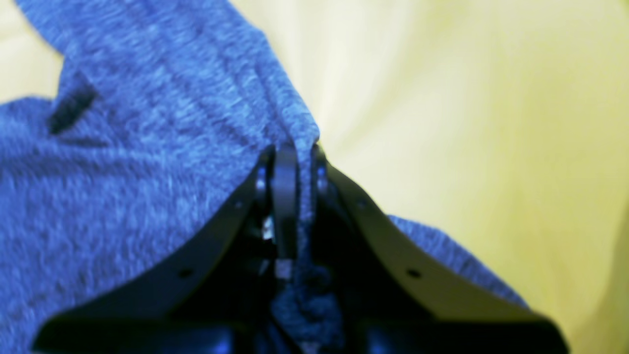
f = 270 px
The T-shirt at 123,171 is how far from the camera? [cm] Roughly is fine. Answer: 12 centimetres
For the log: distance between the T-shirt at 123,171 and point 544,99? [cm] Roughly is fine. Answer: 20 centimetres
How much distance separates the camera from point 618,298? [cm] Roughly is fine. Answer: 11 centimetres
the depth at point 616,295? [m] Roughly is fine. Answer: 0.11 metres
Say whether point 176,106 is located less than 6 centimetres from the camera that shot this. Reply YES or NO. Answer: NO
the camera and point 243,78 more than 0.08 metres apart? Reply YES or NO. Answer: YES
